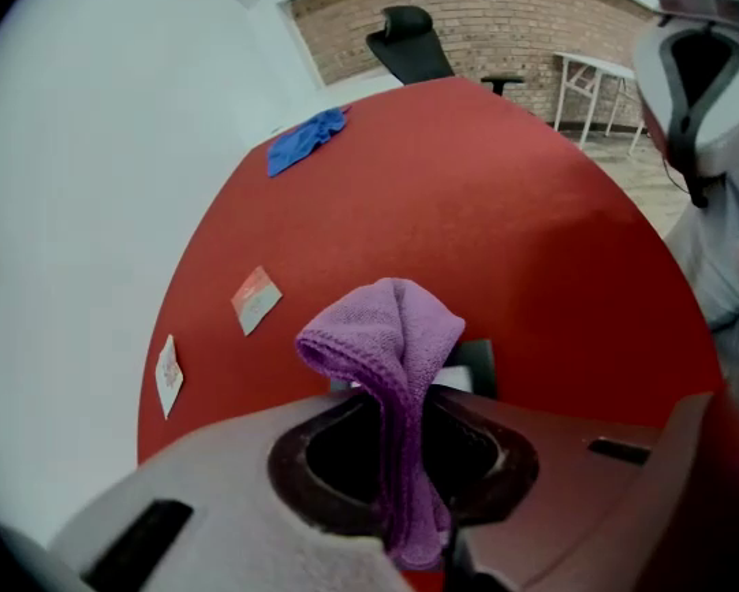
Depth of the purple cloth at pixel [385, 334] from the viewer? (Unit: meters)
0.098 m

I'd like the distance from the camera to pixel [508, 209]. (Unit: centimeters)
17.2 cm

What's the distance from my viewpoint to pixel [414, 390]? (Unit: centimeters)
9.1 cm

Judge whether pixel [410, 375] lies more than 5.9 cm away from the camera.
yes

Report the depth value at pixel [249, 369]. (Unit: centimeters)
19.8 cm

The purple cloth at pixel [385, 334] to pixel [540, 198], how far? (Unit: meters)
0.222 m

